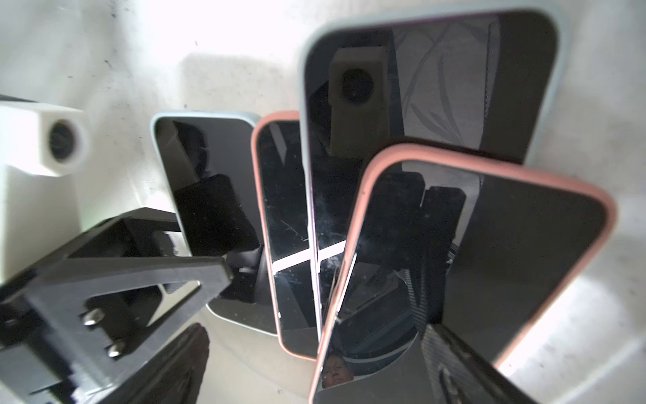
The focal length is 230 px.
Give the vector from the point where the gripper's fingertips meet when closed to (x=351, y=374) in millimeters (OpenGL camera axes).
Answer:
(18, -33, -25)

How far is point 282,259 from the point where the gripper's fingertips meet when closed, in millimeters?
43

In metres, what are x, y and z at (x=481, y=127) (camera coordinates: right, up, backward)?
(0.056, 0.024, -0.077)

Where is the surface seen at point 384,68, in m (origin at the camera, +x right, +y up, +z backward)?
(0.024, 0.043, -0.077)

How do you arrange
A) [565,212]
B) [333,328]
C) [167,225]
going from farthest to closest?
[167,225] → [333,328] → [565,212]

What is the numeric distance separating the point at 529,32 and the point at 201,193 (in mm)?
159

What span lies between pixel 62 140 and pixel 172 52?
7.6 cm

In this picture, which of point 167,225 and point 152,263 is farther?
point 167,225

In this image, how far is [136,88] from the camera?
168 millimetres

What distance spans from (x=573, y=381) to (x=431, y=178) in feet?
0.353

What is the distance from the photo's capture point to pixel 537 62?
66 millimetres

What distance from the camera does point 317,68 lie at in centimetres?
8.4

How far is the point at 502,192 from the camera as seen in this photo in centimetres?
7.2

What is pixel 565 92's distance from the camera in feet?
0.218

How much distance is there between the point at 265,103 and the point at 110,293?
11.8 centimetres

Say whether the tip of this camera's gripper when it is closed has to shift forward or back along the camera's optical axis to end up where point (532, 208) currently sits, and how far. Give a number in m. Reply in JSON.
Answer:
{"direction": "back", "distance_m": 0.025}

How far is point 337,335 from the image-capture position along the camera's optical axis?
0.115m

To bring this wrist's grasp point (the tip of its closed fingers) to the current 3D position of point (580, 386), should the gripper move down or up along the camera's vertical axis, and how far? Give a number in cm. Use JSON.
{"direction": "down", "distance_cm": 2.1}

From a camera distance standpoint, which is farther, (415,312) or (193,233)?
(193,233)

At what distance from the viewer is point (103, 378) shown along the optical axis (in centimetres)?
11.8

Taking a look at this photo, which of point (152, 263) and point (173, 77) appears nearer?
point (152, 263)

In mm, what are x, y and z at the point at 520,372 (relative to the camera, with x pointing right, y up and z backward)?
(97, -75, -107)

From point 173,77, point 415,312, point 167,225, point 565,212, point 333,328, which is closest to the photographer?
point 565,212

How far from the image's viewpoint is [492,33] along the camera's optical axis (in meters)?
0.067

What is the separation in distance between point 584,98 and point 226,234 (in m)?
0.168

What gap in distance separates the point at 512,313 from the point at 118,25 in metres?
0.259

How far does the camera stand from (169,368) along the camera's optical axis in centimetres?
7.1
